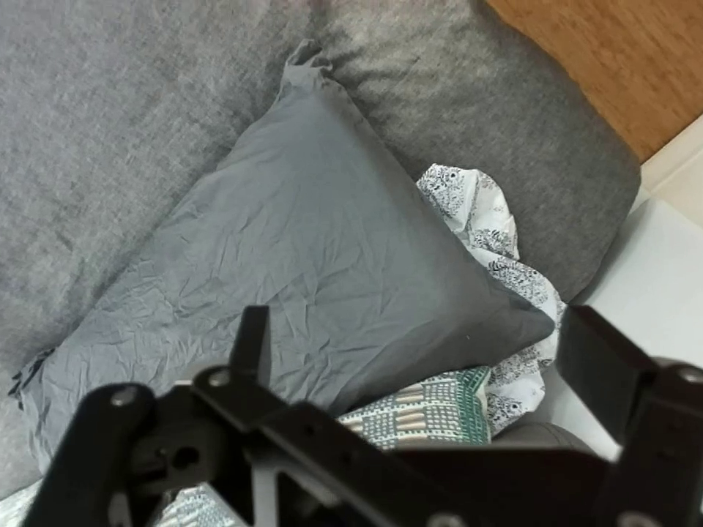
Operator: How far back from the lens is point (219,203)? Answer in mm. Reply in plain English.
Robot: From the lens, point (219,203) is about 622 mm away.
Operator: How far back from the lens is point (523,143)? Answer in mm. Reply in plain English.
Robot: From the lens, point (523,143) is about 688 mm away.
Operator: How far back from the lens is point (627,231)? Answer in mm. Reply in plain English.
Robot: From the lens, point (627,231) is about 783 mm away.
